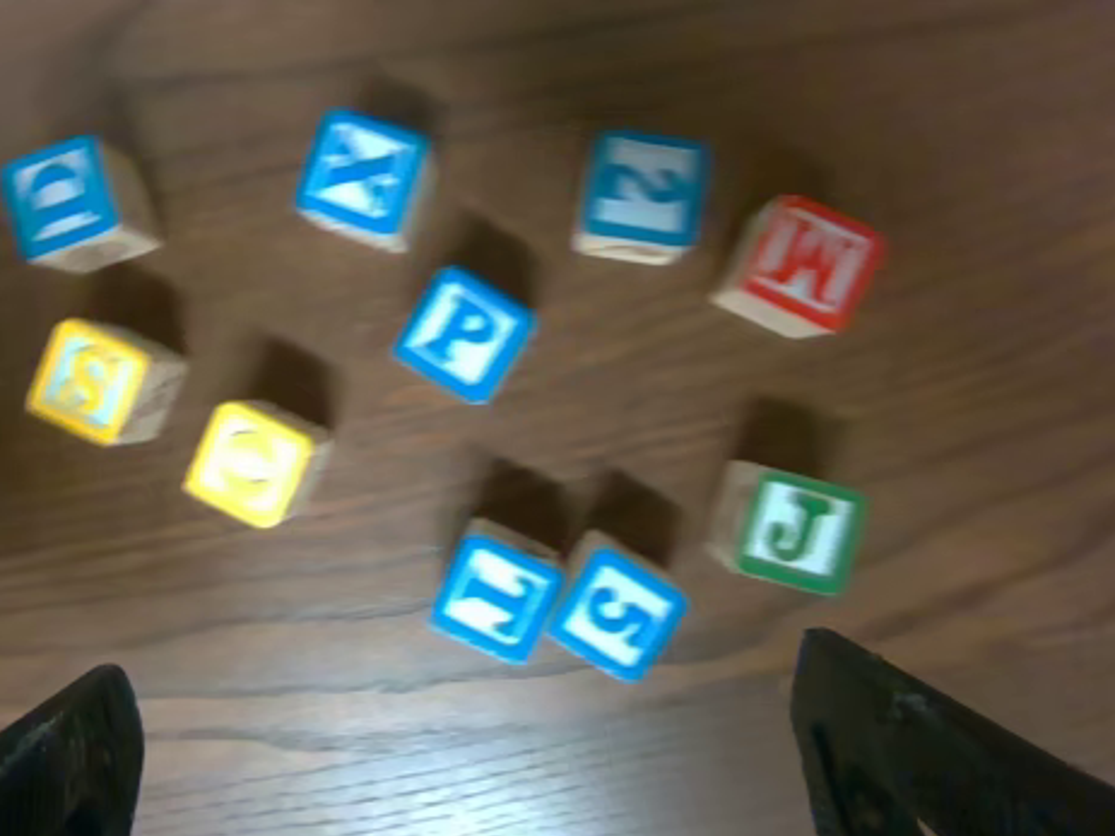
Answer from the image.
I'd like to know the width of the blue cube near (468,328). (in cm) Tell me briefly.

Best guess: 3.1 cm.

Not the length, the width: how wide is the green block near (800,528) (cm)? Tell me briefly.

About 3.1 cm across.

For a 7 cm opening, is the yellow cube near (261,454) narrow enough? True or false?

true

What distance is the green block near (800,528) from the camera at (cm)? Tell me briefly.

It's about 21.7 cm away.

